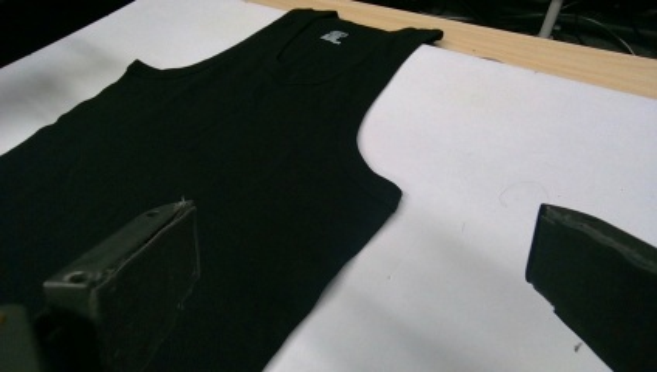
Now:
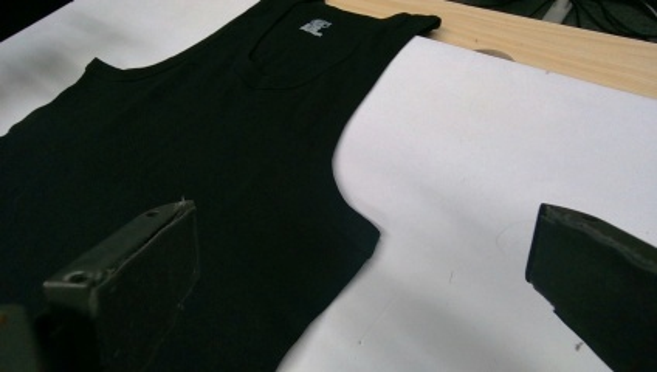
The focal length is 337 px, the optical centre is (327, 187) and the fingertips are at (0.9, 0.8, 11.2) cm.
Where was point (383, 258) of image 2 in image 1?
[405, 212]
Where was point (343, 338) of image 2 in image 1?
[374, 274]
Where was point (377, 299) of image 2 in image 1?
[402, 243]
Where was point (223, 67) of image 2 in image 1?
[254, 67]
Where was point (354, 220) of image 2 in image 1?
[378, 183]
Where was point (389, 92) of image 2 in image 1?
[402, 87]
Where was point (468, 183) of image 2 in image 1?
[474, 155]
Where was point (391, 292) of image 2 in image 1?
[415, 237]
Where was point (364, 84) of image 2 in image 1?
[380, 81]
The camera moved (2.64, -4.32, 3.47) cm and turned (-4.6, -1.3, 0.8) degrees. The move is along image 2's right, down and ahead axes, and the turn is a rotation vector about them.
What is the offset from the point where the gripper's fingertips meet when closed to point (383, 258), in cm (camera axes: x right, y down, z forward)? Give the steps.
Same point in image 1: (405, 212)
Lens distortion: small
Corrected for the turn = (405, 212) rotated by (4.6, 1.3, -0.8) degrees = (413, 184)
Shift in y = 184 - 258 = -74 px
Pixels from centre = 184 - 187 = -3 px
Depth = (focal length · move down - pixels from centre · move ahead) / shift = (337 · (-4.32) - (-3) · 3.47) / (-74) = (-1455.84 - (-10.41)) / (-74) = -1445.43 / (-74) = 19.5 cm
Right of the camera = (x - centre x) · depth / focal length = (383 - 327) · 19.5 / 337 = 3.2 cm
Down from the camera = (y - centre y) · depth / focal length = (258 - 187) · 19.5 / 337 = 4.1 cm
From the fingertips = (right, down, depth) - fingertips = (3.2, 4.1, 19.5) - (0.9, 0.8, 11.2) = (2.3, 3.3, 8.3) cm
If I closed now, would that point be between the fingertips? no
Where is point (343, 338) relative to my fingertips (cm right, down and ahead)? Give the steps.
Same point in image 1: (374, 274)
Lens distortion: small
Corrected for the turn = (374, 274) rotated by (4.6, 1.3, -0.8) degrees = (382, 245)
Shift in y = 245 - 338 = -93 px
Pixels from centre = 245 - 187 = 58 px
Depth = (focal length · move down - pixels from centre · move ahead) / shift = (337 · (-4.32) - 58 · 3.47) / (-93) = (-1455.84 - 201.26) / (-93) = -1657.1 / (-93) = 17.8 cm
Right of the camera = (x - centre x) · depth / focal length = (343 - 327) · 17.8 / 337 = 0.8 cm
Down from the camera = (y - centre y) · depth / focal length = (338 - 187) · 17.8 / 337 = 8.0 cm
From the fingertips = (right, down, depth) - fingertips = (0.8, 8.0, 17.8) - (0.9, 0.8, 11.2) = (-0.1, 7.2, 6.6) cm
If I closed now, would that point be between the fingertips? no
